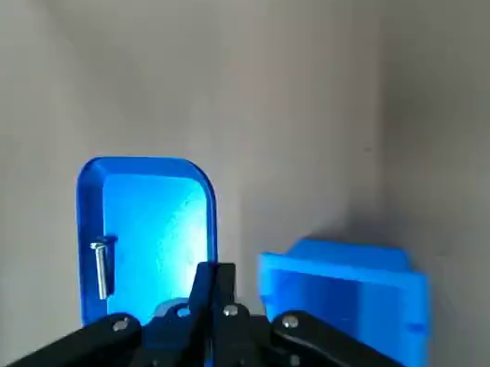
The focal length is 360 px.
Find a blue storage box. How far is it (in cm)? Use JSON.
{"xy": [364, 290], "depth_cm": 31.5}
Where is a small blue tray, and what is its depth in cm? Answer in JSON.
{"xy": [149, 205], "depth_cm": 18.1}
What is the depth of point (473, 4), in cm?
26.5
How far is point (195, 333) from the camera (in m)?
0.102
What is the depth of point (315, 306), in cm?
33.5
